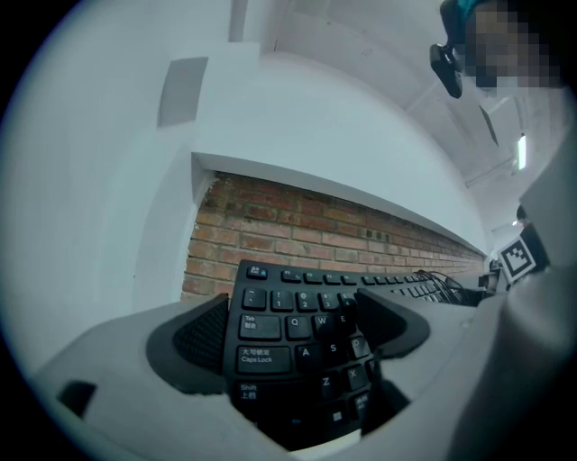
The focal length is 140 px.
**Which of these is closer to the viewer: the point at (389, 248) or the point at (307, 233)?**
the point at (307, 233)

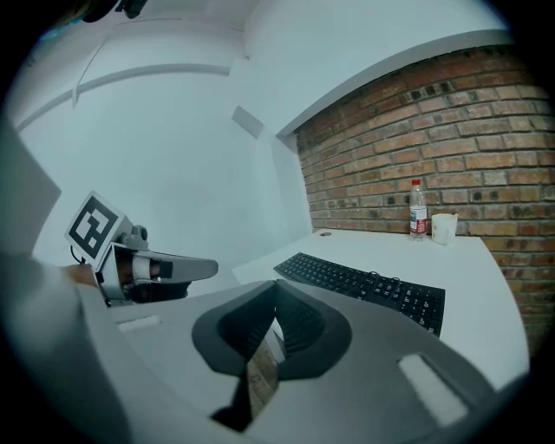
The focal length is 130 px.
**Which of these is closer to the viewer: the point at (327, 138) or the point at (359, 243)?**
the point at (359, 243)

